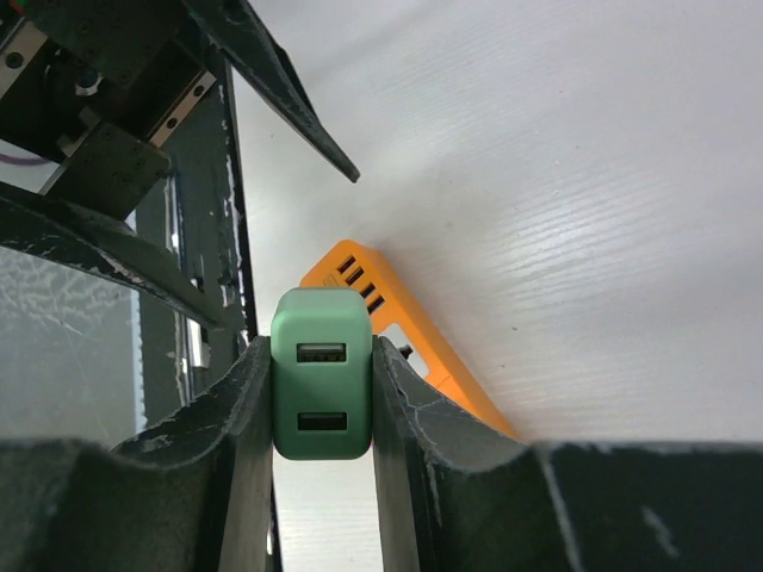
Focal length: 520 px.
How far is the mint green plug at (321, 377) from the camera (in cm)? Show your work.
Physical size ~ 4.4 cm
Edges: (321, 288), (321, 459)
Size in the image = 459 - 288 = 171 px
Distance from the camera = focal length * physical size / size in the image = 520 * 4.4 / 171 = 13.4 cm
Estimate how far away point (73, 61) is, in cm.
19.6
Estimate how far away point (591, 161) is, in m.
0.26
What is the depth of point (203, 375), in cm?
38.5
